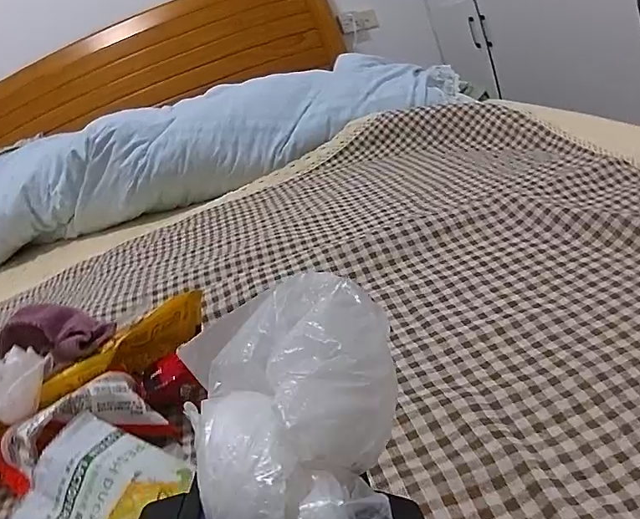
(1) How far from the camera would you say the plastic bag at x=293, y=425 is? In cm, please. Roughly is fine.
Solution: Looks like 9 centimeters.
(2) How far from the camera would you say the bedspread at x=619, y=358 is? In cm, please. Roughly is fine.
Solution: Looks like 26 centimeters.
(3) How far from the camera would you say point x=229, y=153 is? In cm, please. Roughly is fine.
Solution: Looks like 93 centimeters.
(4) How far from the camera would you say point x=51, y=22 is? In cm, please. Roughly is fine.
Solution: Looks like 177 centimeters.
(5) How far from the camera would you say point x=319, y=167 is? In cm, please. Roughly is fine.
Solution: Looks like 89 centimeters.
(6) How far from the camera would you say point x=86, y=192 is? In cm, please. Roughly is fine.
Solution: Looks like 99 centimeters.
